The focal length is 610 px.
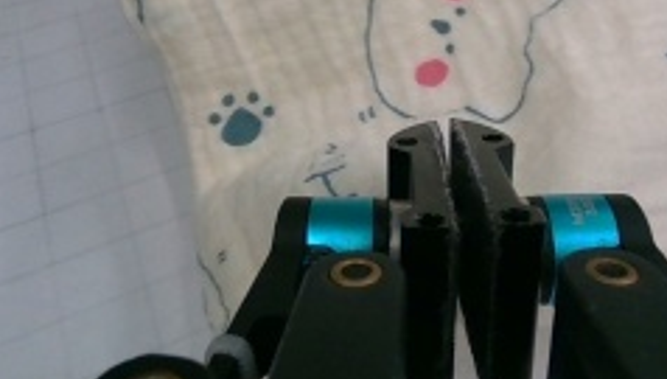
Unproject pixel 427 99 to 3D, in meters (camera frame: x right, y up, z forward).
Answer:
(0.028, 0.027, 0.180)

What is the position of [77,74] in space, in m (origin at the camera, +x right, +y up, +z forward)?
(-0.098, 0.045, 0.240)

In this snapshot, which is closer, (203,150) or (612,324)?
(612,324)

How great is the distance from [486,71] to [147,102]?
125 millimetres

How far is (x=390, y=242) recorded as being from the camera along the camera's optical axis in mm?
85

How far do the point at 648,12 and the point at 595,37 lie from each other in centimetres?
1.7

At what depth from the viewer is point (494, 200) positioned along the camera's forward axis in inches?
3.21

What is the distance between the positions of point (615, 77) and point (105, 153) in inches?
6.56

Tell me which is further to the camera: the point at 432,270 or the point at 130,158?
the point at 130,158

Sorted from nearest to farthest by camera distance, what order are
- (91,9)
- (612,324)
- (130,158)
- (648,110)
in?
(612,324), (648,110), (130,158), (91,9)

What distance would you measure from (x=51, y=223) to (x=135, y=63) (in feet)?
0.242

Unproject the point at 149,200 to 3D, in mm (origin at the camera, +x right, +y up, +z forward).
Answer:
(-59, -3, 202)

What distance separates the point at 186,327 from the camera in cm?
17.6

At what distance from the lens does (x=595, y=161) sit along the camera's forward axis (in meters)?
0.165

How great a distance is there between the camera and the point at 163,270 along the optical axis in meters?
0.187

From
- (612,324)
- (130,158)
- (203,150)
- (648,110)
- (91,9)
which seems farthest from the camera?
(91,9)

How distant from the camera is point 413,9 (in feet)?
0.575

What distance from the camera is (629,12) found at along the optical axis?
6.41 inches

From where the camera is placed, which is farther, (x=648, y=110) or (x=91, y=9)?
(x=91, y=9)

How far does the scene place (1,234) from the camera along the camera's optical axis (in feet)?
0.653

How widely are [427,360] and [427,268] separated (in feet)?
0.042

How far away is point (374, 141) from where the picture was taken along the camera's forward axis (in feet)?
0.595

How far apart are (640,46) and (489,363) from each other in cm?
12.2
